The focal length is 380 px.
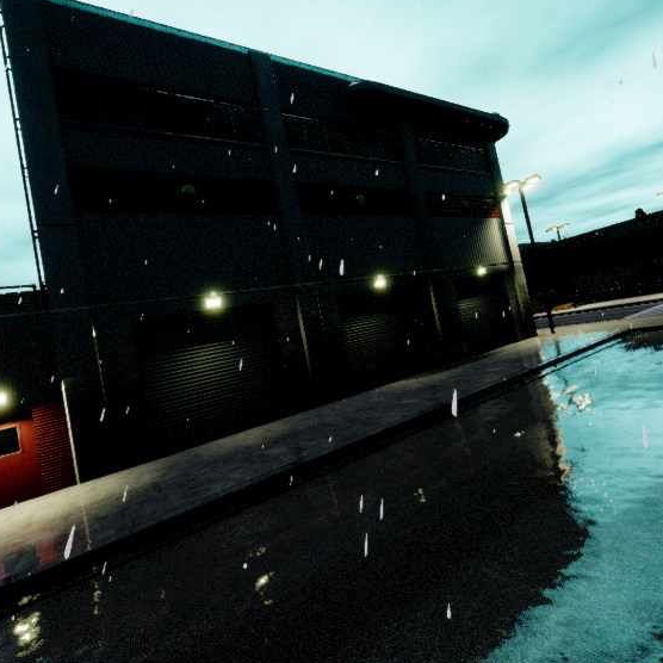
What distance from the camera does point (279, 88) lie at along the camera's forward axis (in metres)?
16.1

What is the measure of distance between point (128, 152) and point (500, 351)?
19462 millimetres

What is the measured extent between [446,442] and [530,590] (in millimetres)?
4955

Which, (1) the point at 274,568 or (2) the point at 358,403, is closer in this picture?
(1) the point at 274,568

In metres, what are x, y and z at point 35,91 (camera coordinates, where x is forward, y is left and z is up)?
(11.02, 8.88, 7.21)

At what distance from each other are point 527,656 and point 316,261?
558 inches

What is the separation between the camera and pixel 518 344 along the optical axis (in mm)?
22521

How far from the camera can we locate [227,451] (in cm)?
1116

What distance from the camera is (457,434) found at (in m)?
9.49

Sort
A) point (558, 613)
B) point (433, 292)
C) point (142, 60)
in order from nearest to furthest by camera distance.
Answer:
point (558, 613), point (142, 60), point (433, 292)

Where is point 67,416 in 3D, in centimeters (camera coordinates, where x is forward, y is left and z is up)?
(1076, 741, -237)

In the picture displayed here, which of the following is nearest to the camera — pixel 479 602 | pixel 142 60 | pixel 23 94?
pixel 479 602

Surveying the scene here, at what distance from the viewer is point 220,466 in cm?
978

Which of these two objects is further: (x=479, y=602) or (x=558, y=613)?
(x=479, y=602)

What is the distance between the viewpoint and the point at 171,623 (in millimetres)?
4732

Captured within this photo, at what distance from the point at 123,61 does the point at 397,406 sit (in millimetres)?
15018

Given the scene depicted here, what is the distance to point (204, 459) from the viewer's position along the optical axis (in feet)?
35.2

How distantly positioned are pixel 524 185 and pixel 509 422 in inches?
819

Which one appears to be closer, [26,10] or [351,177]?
[26,10]

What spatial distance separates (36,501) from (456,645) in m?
10.8

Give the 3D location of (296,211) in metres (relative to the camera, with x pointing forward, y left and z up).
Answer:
(15.64, 1.46, 5.01)

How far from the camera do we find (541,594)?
4057 millimetres

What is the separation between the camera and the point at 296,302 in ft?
50.2
